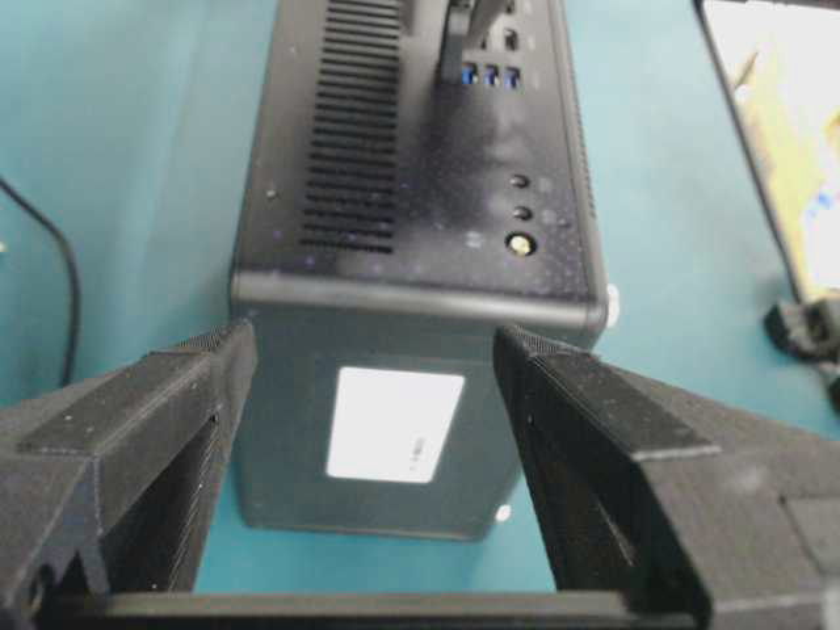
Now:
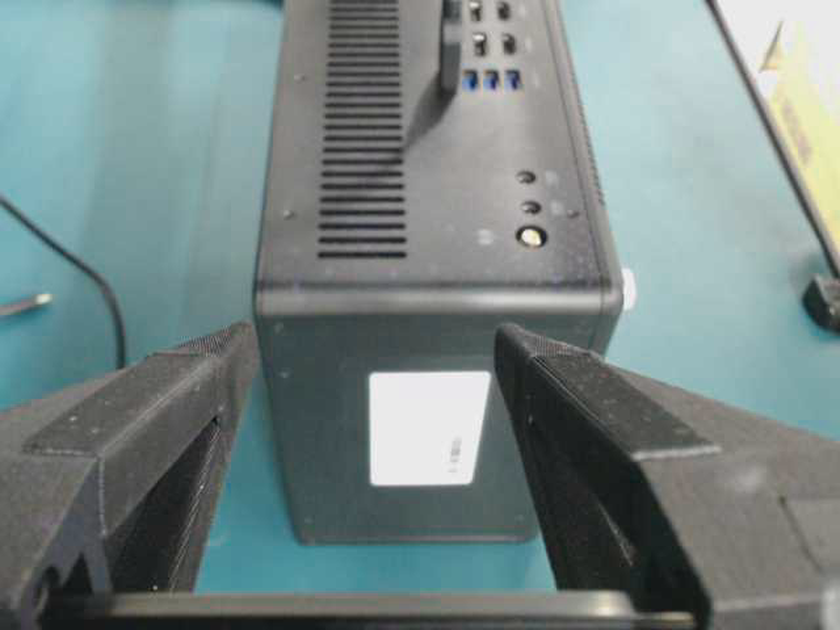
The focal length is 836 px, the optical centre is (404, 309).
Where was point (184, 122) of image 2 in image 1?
[159, 77]
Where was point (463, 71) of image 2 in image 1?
[464, 63]
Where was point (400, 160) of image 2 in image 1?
[392, 150]
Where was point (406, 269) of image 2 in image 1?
[391, 265]
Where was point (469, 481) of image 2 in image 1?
[427, 479]
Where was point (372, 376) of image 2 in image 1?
[343, 370]
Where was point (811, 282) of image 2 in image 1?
[774, 306]
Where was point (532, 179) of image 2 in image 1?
[525, 183]
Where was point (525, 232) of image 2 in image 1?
[515, 239]
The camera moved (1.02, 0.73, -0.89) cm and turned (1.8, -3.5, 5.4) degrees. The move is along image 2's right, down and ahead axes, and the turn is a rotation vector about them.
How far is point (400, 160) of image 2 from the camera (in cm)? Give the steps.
Same point in image 1: (392, 150)
Lens distortion: small
Corrected for the turn = (392, 150) rotated by (-1.8, 3.5, -5.4) degrees = (429, 176)
Disparity in x = 429 − 400 = 29 px
Pixels from centre = 429 − 404 = 25 px
Depth = (focal length × move right − pixels from centre × move ahead) ÷ disparity = (836 × 1.02 − 25 × (-0.89)) ÷ 29 = (852.72 − (-22.25)) ÷ 29 = 874.97 ÷ 29 = 30.2 cm
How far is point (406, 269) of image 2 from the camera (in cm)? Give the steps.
Same point in image 1: (391, 265)
Lens distortion: small
Corrected for the turn = (391, 265) rotated by (-1.8, 3.5, -5.4) degrees = (439, 290)
Disparity in x = 439 − 406 = 33 px
Pixels from centre = 439 − 404 = 35 px
Depth = (focal length × move right − pixels from centre × move ahead) ÷ disparity = (836 × 1.02 − 35 × (-0.89)) ÷ 33 = (852.72 − (-31.15)) ÷ 33 = 883.87 ÷ 33 = 26.8 cm
